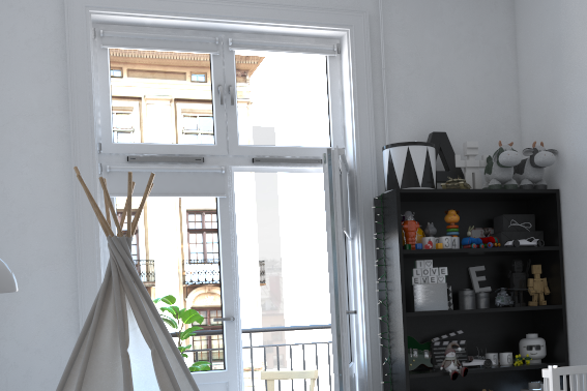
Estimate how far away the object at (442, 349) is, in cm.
482.3
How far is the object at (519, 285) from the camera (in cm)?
491.9
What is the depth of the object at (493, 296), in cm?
482.0
